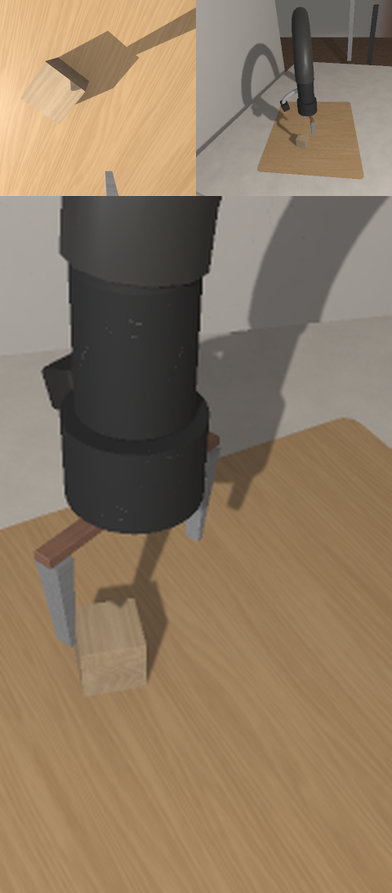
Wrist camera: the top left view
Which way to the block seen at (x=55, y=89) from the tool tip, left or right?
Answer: right
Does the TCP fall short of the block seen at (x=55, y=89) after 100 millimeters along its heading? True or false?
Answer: false
